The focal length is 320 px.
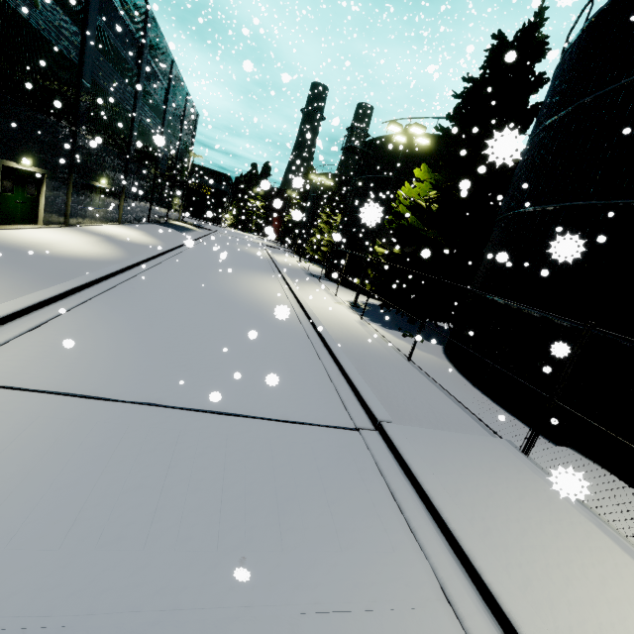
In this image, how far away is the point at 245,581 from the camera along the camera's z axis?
2.93 meters

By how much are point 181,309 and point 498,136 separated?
33.8ft

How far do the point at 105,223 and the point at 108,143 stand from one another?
17.7ft

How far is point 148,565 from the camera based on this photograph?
298cm

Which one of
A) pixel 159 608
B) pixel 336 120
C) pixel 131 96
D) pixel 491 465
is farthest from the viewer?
pixel 131 96

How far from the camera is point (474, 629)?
10.4 ft

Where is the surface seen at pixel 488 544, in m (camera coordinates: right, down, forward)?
(2.19, 2.90, 4.04)

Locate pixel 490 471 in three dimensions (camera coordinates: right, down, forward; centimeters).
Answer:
(313, 278, 571)

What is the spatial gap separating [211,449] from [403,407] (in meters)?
5.05

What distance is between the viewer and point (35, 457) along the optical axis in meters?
3.72

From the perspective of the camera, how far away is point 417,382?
31.3ft

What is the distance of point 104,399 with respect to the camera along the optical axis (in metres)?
5.08

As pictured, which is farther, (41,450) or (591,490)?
(591,490)

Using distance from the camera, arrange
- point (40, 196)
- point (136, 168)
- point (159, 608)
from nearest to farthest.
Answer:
point (159, 608) < point (40, 196) < point (136, 168)

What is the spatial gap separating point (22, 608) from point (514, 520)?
5.63m

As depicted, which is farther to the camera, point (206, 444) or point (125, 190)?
point (125, 190)

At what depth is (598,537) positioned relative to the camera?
4777 mm

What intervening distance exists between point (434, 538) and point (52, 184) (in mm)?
21344

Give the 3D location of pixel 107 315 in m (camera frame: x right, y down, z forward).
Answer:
(-5.38, -0.04, 8.14)

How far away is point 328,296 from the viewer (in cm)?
2047

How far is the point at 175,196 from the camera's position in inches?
1687

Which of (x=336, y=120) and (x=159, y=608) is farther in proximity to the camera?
(x=336, y=120)

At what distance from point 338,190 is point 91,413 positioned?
42978 millimetres
